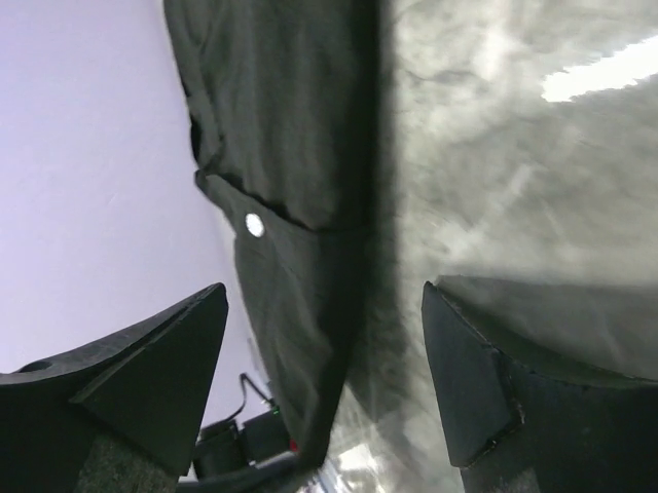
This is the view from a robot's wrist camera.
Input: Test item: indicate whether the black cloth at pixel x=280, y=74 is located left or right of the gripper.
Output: Left.
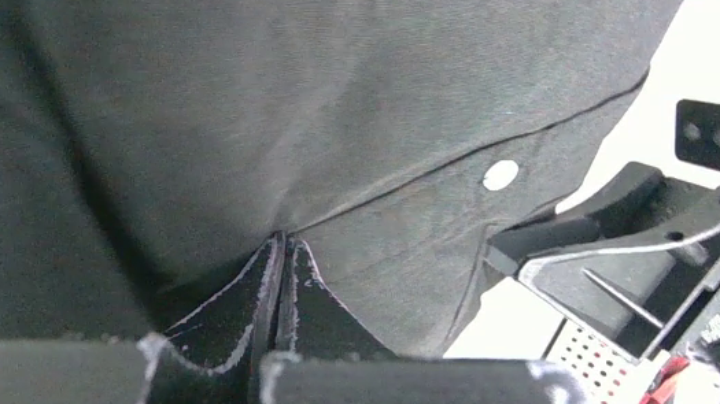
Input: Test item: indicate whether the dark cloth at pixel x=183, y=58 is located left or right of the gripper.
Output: Left.
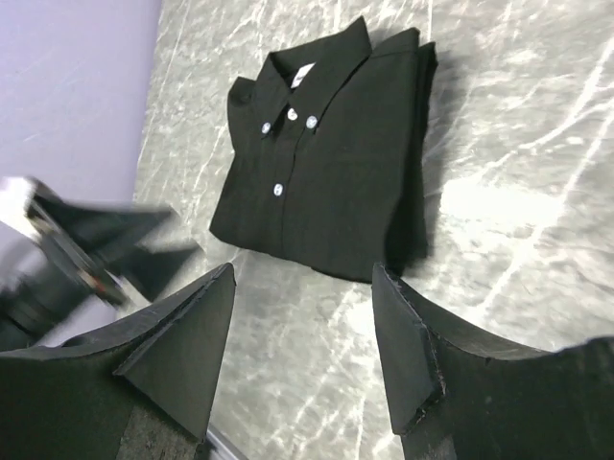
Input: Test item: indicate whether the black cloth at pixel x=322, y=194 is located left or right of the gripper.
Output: Right.
